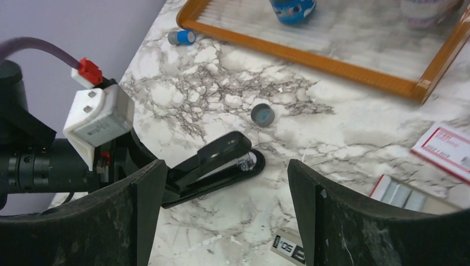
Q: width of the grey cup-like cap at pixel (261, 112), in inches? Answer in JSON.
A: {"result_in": 1.4}
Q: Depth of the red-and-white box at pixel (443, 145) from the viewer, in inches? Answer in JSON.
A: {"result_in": 9.2}
